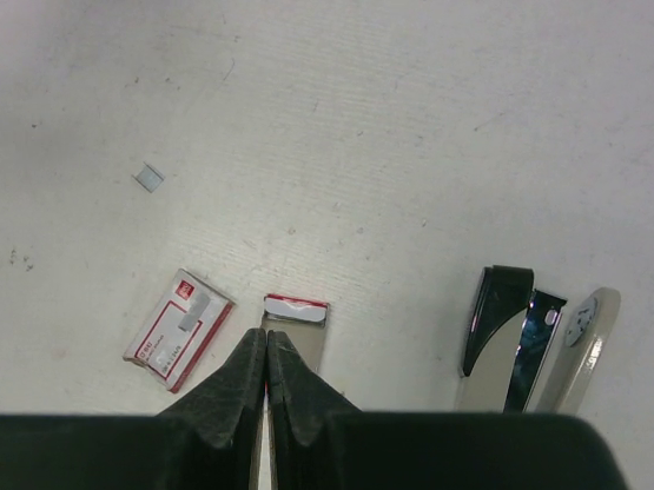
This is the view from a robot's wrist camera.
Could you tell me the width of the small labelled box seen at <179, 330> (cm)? 4.0cm.
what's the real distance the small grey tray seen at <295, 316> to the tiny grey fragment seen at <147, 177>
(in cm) 14.2cm.
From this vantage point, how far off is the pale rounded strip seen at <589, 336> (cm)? 22.5cm.
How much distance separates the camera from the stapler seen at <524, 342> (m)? 0.237m.
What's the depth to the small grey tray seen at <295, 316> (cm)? 27.6cm.
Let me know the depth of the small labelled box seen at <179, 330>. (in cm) 28.4cm.
